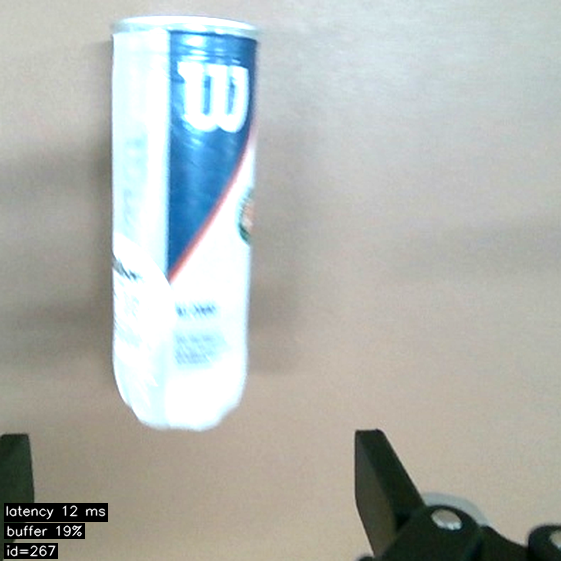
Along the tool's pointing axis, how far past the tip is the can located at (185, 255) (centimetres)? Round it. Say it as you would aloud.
Eleven centimetres.
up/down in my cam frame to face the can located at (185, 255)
Up.
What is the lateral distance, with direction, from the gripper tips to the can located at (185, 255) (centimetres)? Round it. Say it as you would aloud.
Left one centimetre.
